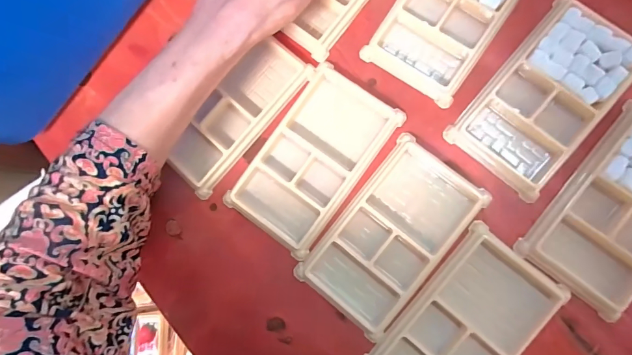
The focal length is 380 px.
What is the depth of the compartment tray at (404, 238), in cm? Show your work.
Endpoints: (447, 165), (334, 305)
True span ≈ 13.5 cm
Span in pixels = sqrt((447 - 334)^2 + (305 - 165)^2) = 180 px
Distance = focal length * true span / span in pixels = 380 * 13.5 / 180 = 28.5 cm
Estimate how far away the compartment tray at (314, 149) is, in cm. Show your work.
Endpoints: (365, 91), (262, 229)
True span ≈ 13.4 cm
Span in pixels = sqrt((365 - 262)^2 + (229 - 91)^2) = 172 px
Distance = focal length * true span / span in pixels = 380 * 13.4 / 172 = 29.6 cm
